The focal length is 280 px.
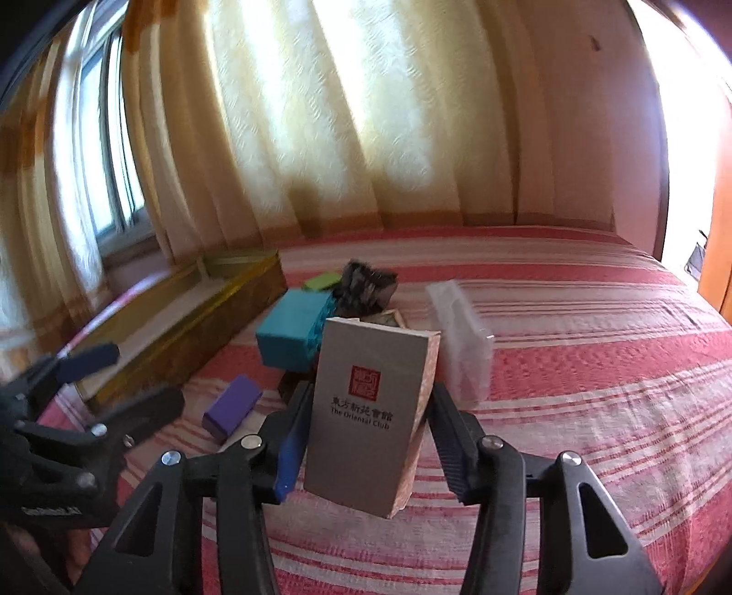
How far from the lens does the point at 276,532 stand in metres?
0.106

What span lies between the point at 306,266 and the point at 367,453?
36.2 cm

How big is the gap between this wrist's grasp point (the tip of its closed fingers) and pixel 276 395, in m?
0.099

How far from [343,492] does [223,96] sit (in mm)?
614

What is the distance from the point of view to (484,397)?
0.161 meters

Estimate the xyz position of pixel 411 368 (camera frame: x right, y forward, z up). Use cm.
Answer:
(1.4, 9.0, -1.7)

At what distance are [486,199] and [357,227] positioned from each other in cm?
25.4

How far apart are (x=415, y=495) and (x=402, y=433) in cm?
6.1

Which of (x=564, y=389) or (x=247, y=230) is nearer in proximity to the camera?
(x=564, y=389)

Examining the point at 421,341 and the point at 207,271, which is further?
the point at 207,271

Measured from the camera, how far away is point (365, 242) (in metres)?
0.475

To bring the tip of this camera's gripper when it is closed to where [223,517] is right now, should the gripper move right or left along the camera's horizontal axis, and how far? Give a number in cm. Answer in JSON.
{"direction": "left", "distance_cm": 3.4}

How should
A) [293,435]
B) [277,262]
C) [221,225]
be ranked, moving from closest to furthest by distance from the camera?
1. [293,435]
2. [277,262]
3. [221,225]

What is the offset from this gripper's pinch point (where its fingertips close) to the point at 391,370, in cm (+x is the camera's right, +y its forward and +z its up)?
(0.6, -3.7, 1.8)

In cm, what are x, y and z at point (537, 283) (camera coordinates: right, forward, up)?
(19.2, 28.1, 3.6)

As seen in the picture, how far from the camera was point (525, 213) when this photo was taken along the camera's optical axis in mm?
453

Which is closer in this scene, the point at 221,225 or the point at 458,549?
the point at 458,549

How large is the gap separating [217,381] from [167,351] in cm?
5.4

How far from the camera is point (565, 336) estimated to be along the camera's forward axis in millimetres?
201

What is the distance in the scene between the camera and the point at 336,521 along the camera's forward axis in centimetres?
11.2

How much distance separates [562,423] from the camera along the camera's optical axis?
13.5 centimetres

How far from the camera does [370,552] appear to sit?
9.6 centimetres

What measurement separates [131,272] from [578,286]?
3.780ft

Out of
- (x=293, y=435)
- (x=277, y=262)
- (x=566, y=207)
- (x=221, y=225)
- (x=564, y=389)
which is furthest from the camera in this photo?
(x=221, y=225)

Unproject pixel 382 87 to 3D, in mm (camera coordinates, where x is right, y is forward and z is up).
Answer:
(22, 361, 388)

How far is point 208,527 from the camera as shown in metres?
0.104

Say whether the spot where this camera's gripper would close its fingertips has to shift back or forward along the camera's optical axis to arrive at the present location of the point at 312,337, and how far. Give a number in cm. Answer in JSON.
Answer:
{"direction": "forward", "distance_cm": 5.4}
